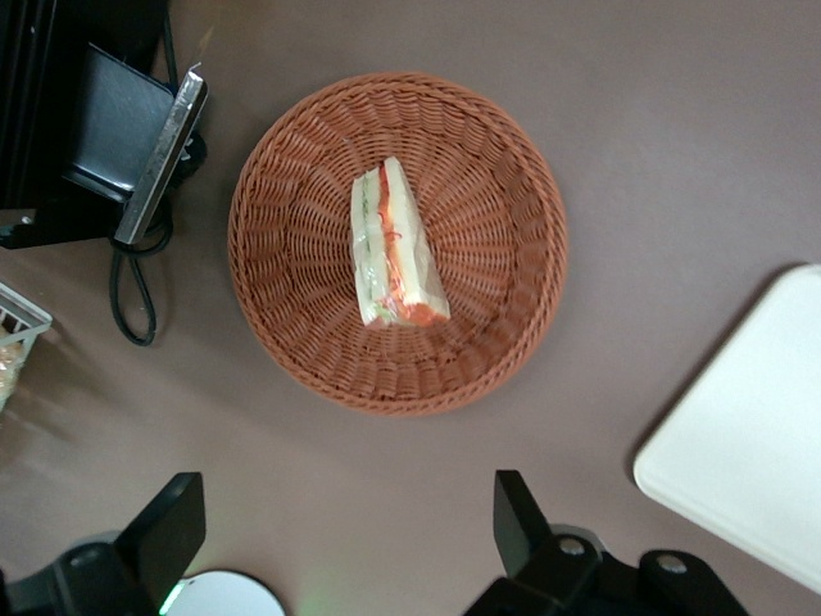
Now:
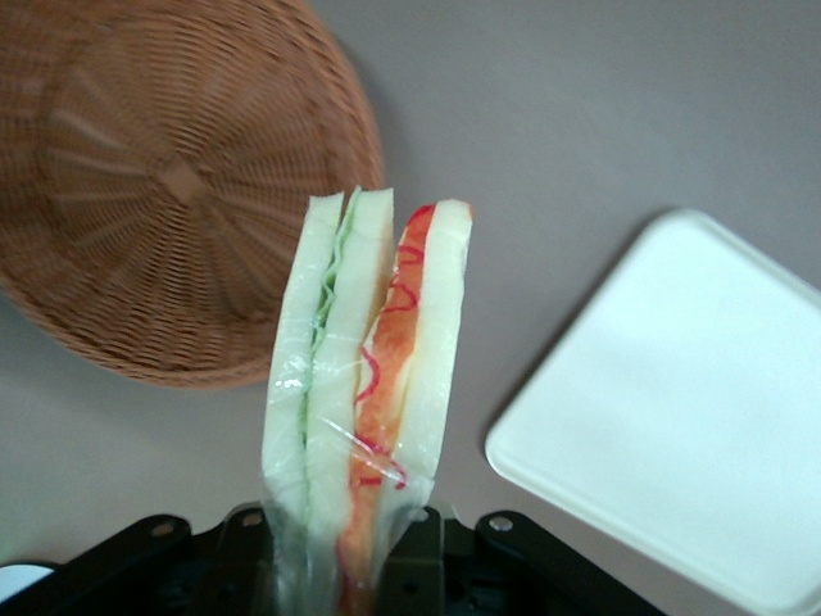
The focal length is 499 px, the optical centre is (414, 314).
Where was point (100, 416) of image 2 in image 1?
[297, 442]
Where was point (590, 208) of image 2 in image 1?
[725, 263]
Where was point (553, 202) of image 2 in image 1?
[693, 259]
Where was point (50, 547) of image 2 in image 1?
[241, 557]
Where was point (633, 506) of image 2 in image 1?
[772, 529]
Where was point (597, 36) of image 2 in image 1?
[729, 130]
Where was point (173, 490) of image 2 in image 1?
[351, 509]
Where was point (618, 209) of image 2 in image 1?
[750, 264]
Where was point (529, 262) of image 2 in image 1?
[672, 309]
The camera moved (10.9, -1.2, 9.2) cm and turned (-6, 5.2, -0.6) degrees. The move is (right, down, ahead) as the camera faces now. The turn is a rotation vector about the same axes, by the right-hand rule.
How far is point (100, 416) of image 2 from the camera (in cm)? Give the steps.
Same point in image 1: (297, 442)
Lens distortion: small
With the camera's turn undone = (297, 442) rotated by (6, -5.2, 0.6) degrees = (250, 389)
Shift in x = 250 - 100 = 150 px
Pixels from centre = 250 - 414 = -164 px
Depth = (focal length * move right - pixels from centre * move ahead) / shift = (499 * 10.9 - (-164) * 9.2) / 150 = (5439.1 - (-1508.8)) / 150 = 6947.9 / 150 = 46.3 cm
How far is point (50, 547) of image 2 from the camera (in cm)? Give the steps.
Same point in image 1: (241, 557)
Lens distortion: small
With the camera's turn undone = (241, 557) rotated by (6, -5.2, 0.6) degrees = (195, 501)
Shift in x = 195 - 50 = 145 px
Pixels from centre = 195 - 414 = -219 px
Depth = (focal length * move right - pixels from centre * move ahead) / shift = (499 * 10.9 - (-219) * 9.2) / 145 = (5439.1 - (-2014.8)) / 145 = 7453.9 / 145 = 51.4 cm
